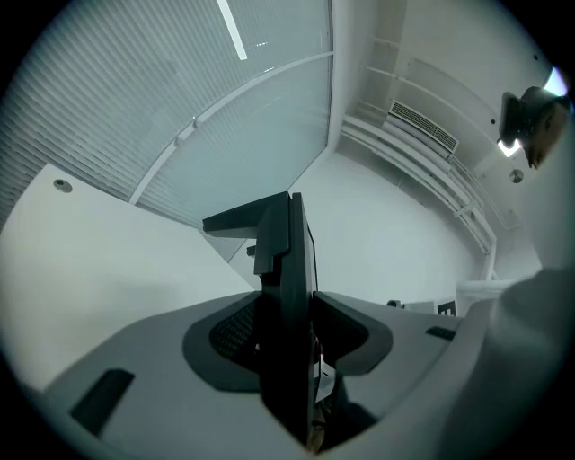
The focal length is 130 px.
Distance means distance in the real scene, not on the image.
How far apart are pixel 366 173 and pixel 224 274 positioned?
201.3cm

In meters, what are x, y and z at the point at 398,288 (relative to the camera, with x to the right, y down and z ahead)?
(1.238, 0.667, 1.182)

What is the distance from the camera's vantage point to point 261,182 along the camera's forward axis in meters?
1.032

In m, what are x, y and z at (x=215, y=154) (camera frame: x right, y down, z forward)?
(-0.355, -0.372, 0.574)

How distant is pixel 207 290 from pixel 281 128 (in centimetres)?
100.2

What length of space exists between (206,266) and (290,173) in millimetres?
1134

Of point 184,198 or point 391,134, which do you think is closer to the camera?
point 184,198

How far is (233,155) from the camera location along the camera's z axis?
669 millimetres

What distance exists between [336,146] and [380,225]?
1286 mm

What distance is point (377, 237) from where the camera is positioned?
4.495 feet

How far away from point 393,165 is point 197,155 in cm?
243.8

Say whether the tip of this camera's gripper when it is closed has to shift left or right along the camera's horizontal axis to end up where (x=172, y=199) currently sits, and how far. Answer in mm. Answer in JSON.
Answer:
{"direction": "left", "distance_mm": 556}

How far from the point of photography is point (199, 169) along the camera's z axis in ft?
1.839

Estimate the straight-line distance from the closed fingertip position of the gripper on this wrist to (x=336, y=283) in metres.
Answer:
1.340

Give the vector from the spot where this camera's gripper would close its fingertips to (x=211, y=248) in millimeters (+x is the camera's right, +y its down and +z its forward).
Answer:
(-405, 49, 545)

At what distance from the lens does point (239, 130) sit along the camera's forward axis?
58.7 centimetres

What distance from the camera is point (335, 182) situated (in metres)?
1.614

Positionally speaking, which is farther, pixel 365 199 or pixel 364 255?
pixel 365 199

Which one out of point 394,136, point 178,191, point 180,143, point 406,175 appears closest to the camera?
point 180,143

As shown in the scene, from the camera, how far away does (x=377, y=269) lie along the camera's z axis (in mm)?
1268

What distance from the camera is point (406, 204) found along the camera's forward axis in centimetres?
147.2

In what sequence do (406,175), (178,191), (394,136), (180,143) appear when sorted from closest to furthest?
(180,143)
(178,191)
(394,136)
(406,175)

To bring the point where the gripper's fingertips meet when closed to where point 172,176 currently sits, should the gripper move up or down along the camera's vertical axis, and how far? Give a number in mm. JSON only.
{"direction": "up", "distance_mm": 283}

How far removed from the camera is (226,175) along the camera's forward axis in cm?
72.2

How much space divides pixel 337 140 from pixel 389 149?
712 millimetres

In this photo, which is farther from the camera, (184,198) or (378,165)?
(378,165)

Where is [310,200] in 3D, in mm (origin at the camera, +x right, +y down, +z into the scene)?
(270, -327, 1531)
